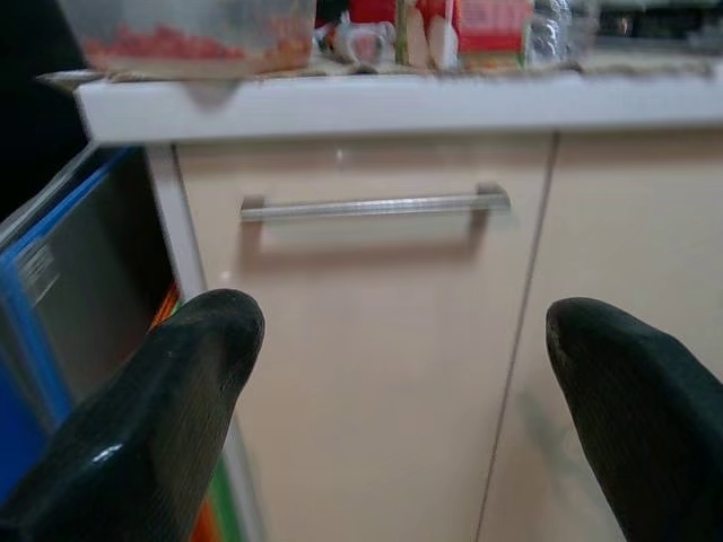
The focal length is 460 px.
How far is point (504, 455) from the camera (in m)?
0.481
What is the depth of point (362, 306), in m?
0.351
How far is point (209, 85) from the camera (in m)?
0.243
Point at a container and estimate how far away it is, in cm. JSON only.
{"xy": [156, 38], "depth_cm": 22.4}
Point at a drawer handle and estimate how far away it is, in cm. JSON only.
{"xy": [490, 197], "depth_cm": 31.7}
